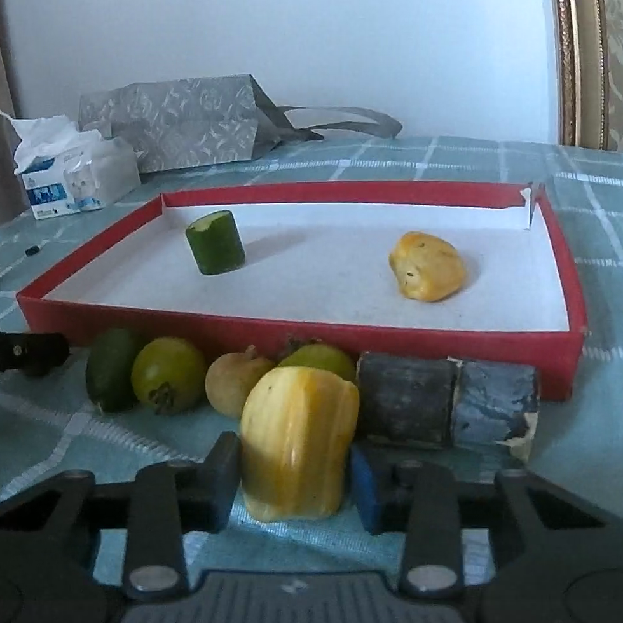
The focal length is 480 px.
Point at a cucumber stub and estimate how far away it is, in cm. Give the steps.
Position in the image: (213, 238)
Edges: (206, 216), (226, 271)
Size in pixels = sqrt((226 - 206)^2 + (271 - 216)^2) = 59 px
Real size ≈ 4.0 cm
Distance from the camera = focal length * real size / size in pixels = 480 * 4.0 / 59 = 32.5 cm
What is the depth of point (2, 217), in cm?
106.4
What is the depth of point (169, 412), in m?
0.202
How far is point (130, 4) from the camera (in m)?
0.811
